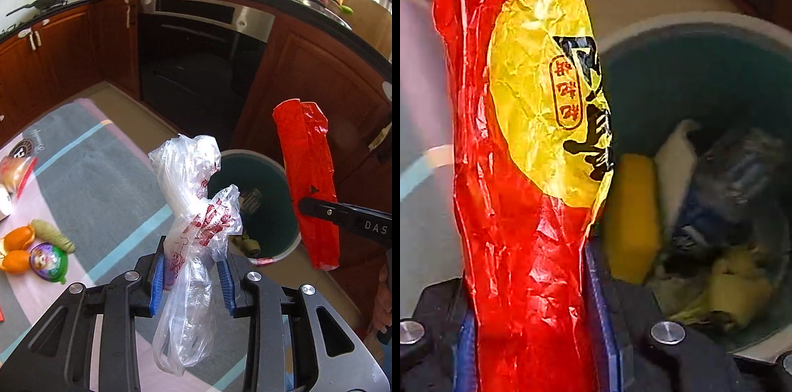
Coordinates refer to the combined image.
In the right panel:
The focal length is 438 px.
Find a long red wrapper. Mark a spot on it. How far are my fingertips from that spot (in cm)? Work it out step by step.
Where the fingertips would meet: at (540, 263), depth ≈ 12.9 cm
Long red wrapper: at (528, 139), depth ≈ 9.6 cm
Forward = object depth − fingertip depth = 9.6 − 12.9 = -3.3 cm
Right of the fingertips ≈ -0.3 cm
Down from the fingertips ≈ -3.7 cm
Total distance = √(forward² + right² + down²) = √((-3.3)² + (-0.3)² + (-3.7)²) = 5.0 cm
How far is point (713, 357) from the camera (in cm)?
6.8
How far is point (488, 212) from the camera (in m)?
0.094
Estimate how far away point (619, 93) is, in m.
0.332
